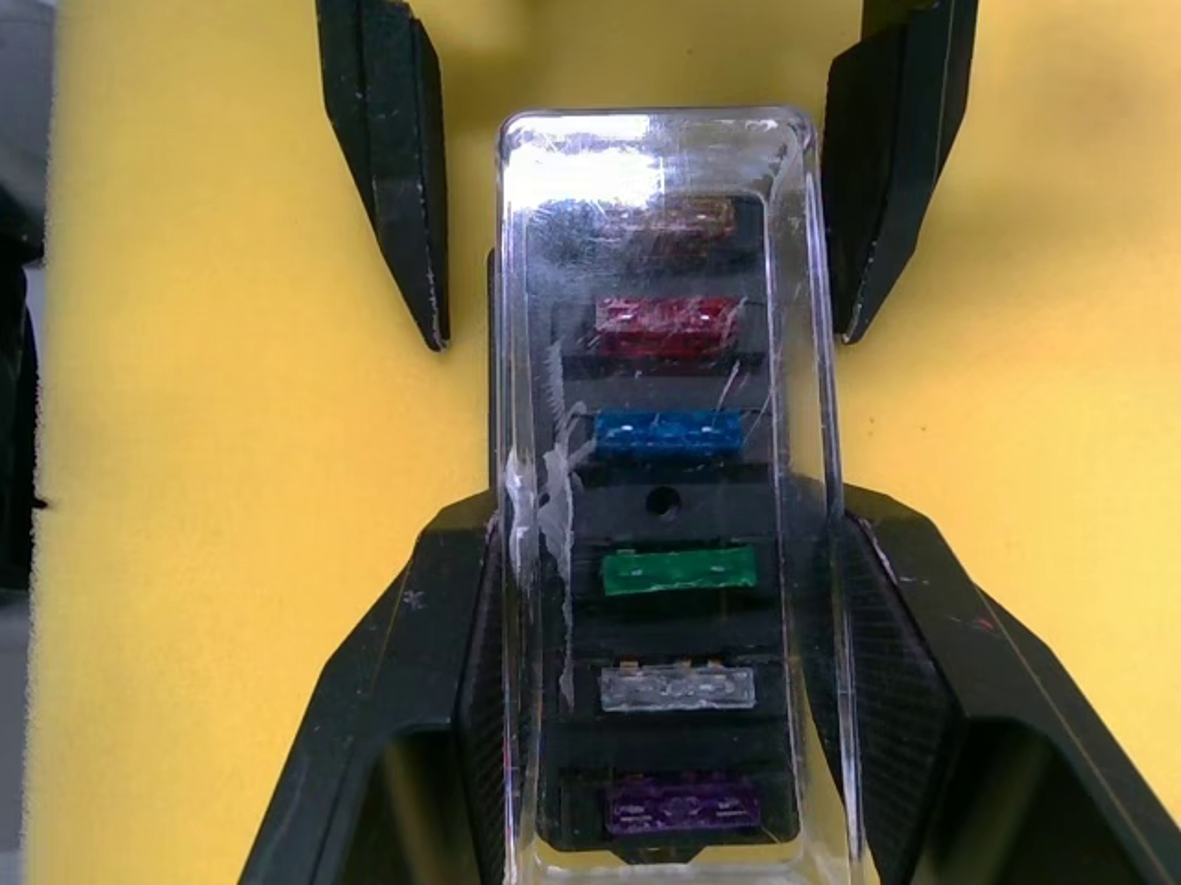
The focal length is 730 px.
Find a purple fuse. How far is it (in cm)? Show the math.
Position in the image: (687, 802)
Opposite edges: (608, 807), (757, 799)
Apparent span = sqrt((757 - 608)^2 + (807 - 799)^2) = 149 px
Real span ≈ 1.8 cm
Depth = focal length * real span / apparent span = 730 * 1.8 / 149 = 8.8 cm
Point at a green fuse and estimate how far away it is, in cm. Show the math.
Position in the image: (633, 572)
Opposite edges: (602, 573), (755, 568)
Apparent span = sqrt((755 - 602)^2 + (573 - 568)^2) = 153 px
Real span ≈ 1.9 cm
Depth = focal length * real span / apparent span = 730 * 1.9 / 153 = 9.1 cm
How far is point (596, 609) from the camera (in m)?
0.091
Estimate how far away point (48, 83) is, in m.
0.125
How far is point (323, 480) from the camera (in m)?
0.118
